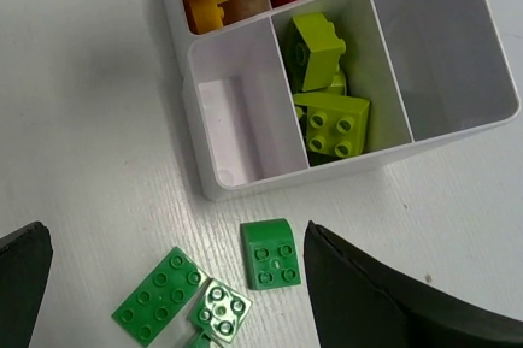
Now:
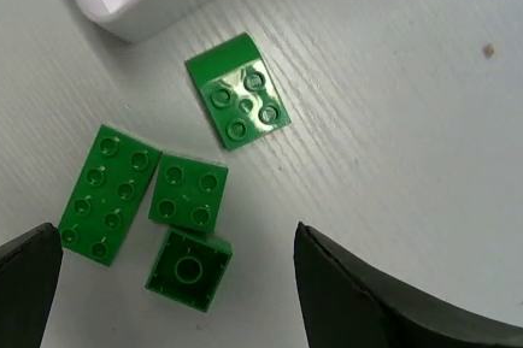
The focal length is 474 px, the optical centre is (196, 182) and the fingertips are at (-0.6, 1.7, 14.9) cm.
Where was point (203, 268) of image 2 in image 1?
out of view
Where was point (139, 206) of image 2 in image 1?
[181, 309]
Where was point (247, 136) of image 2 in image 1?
[272, 284]
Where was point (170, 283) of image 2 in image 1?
out of view
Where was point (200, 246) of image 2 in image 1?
out of view
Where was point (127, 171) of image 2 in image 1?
[183, 282]
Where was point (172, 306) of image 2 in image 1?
out of view
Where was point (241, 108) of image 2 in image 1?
[272, 265]
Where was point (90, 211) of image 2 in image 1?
[149, 302]
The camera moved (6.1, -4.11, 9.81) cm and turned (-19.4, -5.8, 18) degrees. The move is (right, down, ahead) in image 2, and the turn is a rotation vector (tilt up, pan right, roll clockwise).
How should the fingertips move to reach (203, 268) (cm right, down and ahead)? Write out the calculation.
Same point in image 1: out of view, so can't triangulate
Depth ≈ 22.1 cm
Right of the camera = (x - centre x) · depth / focal length = (203 - 196) · 22.1 / 474 = 0.3 cm
Down from the camera = (y - centre y) · depth / focal length = (268 - 182) · 22.1 / 474 = 4.0 cm
Offset = (right, down, depth) - fingertips = (0.3, 4.0, 22.1) - (-0.6, 1.7, 14.9) = (0.9, 2.3, 7.2) cm
Between the fingers? no
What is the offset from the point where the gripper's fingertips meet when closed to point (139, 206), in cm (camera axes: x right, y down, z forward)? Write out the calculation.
Same point in image 1: (181, 309)
Lens distortion: small
Without the rotation = (181, 309) rotated by (19.4, 5.8, -18) degrees = (243, 139)
Shift in x = 243 - 139 = 104 px
Pixels from centre = 243 - 196 = 47 px
Depth = (focal length · move right - pixels from centre · move ahead) / shift = (474 · 6.1 - 47 · 9.81) / 104 = (2891.4 - 461.07) / 104 = 2430.33 / 104 = 23.4 cm
Right of the camera = (x - centre x) · depth / focal length = (139 - 196) · 23.4 / 474 = -2.8 cm
Down from the camera = (y - centre y) · depth / focal length = (206 - 182) · 23.4 / 474 = 1.2 cm
Offset = (right, down, depth) - fingertips = (-2.8, 1.2, 23.4) - (-0.6, 1.7, 14.9) = (-2.2, -0.5, 8.5) cm
Between the fingers? no
